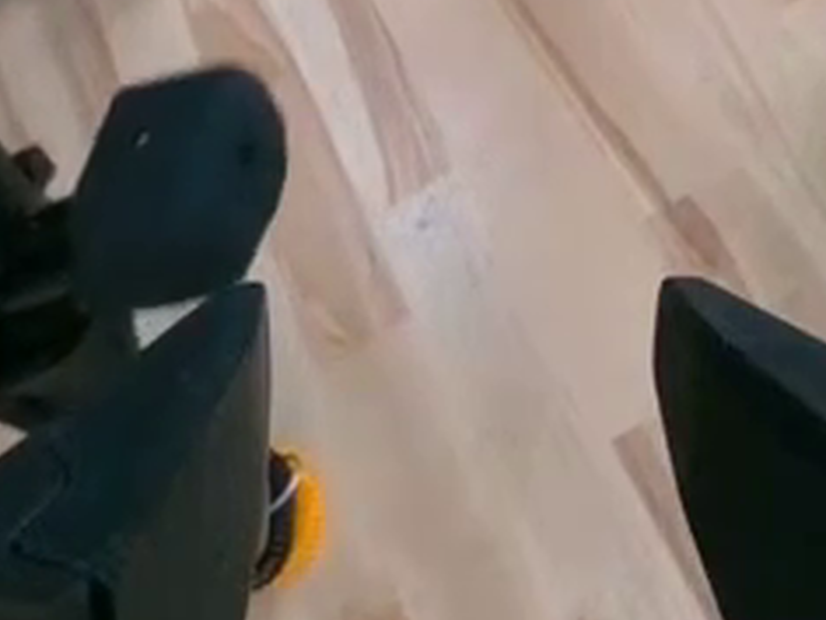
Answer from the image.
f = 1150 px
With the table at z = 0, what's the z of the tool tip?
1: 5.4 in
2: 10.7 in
2: 10.7 in
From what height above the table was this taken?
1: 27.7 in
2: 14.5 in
2: 14.5 in
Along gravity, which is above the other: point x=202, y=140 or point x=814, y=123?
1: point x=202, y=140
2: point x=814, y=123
1: point x=202, y=140
